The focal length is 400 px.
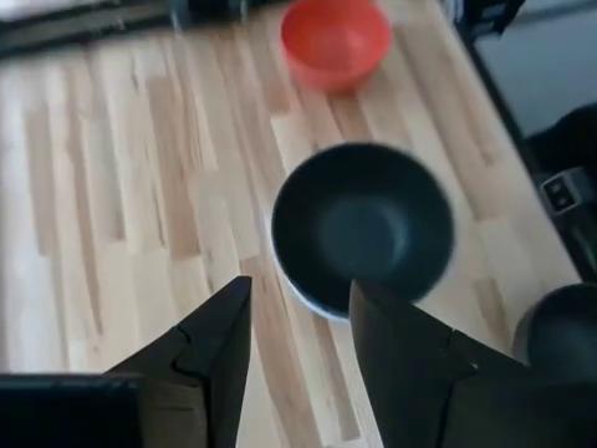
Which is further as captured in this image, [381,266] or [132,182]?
[132,182]

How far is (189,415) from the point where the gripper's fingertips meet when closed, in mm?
63

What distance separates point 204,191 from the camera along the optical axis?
0.536 m

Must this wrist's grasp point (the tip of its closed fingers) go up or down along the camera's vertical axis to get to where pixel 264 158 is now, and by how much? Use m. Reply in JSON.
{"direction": "up", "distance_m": 0.110}

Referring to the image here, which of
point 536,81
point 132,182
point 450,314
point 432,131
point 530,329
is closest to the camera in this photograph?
point 530,329

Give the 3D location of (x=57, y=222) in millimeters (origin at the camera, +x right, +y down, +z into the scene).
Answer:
(-319, -2, 510)

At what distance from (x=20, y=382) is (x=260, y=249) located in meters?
0.478

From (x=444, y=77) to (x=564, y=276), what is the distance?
0.320 metres

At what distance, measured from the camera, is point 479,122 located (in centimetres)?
59.2

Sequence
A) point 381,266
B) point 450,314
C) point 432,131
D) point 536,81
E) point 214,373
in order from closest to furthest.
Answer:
1. point 214,373
2. point 381,266
3. point 450,314
4. point 432,131
5. point 536,81

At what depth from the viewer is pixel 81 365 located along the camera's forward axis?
0.454 metres

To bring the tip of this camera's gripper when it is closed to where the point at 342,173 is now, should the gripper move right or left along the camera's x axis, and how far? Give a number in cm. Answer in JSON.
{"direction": "right", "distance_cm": 3.6}

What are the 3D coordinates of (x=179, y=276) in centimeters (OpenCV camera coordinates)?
(-14.9, 6.6, 49.5)

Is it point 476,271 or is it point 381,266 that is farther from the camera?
point 476,271

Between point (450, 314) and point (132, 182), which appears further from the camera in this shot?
point (132, 182)

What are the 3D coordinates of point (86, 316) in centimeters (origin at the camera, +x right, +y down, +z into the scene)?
(-25.9, 11.3, 47.2)

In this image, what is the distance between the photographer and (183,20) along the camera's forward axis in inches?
24.19

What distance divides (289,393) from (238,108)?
390 millimetres

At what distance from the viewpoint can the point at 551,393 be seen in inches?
1.75

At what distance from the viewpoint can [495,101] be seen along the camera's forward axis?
605 millimetres

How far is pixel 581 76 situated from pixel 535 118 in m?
0.312

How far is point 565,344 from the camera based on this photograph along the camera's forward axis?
18.34 inches

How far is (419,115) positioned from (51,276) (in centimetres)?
54.4

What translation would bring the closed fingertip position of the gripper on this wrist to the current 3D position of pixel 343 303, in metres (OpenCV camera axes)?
(0.033, 0.043, 0.215)

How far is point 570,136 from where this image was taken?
0.861 metres

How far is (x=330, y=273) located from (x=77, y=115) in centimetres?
45.5

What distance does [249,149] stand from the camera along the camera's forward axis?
560 mm
